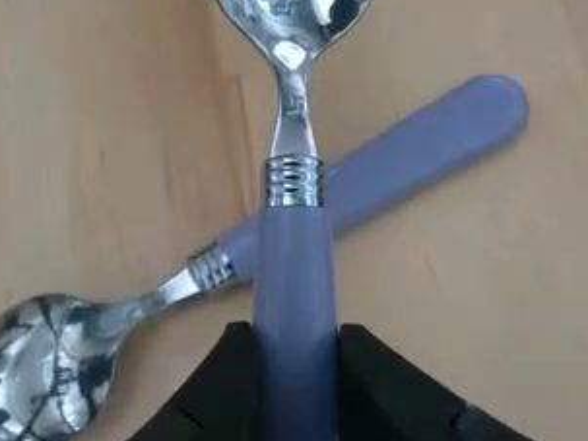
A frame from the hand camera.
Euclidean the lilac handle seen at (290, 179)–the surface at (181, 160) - 6 cm
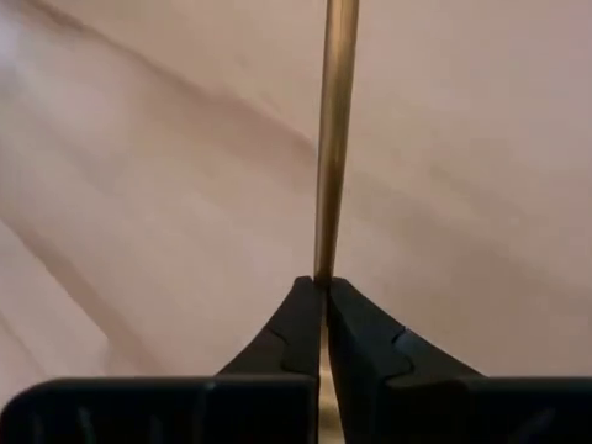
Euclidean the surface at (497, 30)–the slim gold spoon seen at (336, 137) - 7 cm
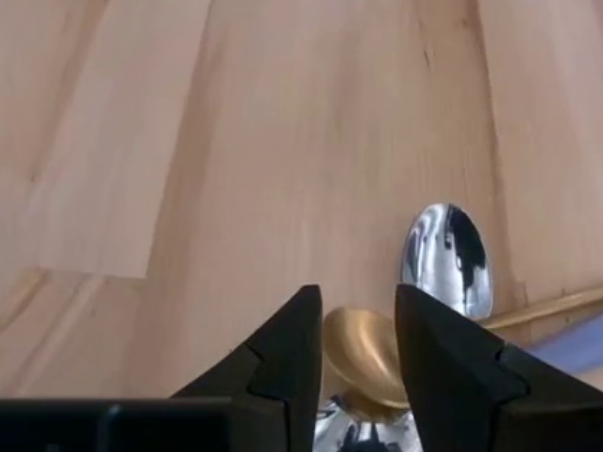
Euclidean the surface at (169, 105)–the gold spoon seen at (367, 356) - 13 cm
